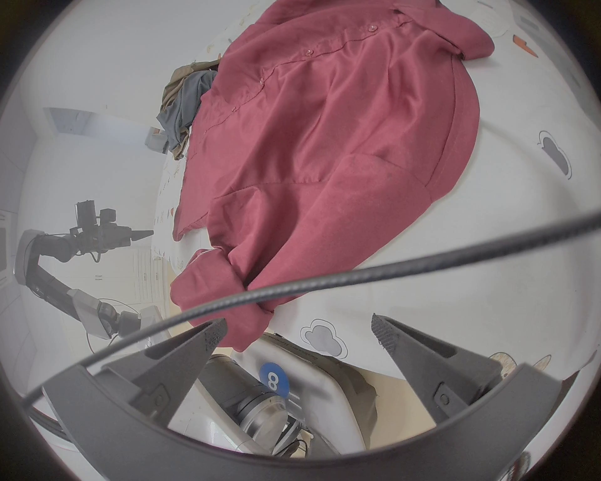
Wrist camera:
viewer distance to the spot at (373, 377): 36.8 cm.
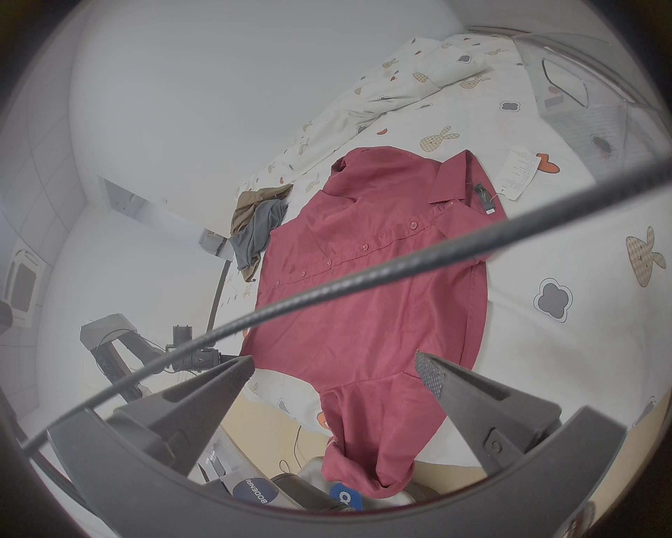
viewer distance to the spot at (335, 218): 35.7 cm.
